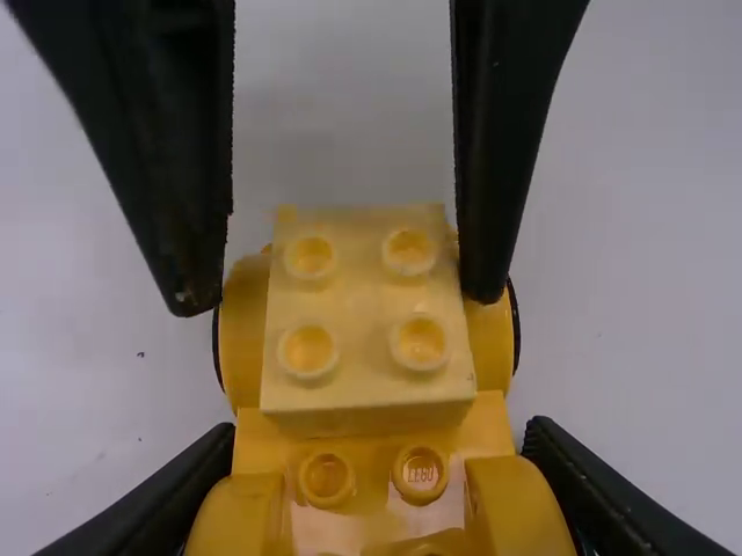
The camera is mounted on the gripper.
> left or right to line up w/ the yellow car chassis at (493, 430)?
Right.
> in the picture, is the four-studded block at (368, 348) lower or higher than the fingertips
Higher.
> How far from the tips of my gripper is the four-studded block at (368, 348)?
About 1.2 inches.
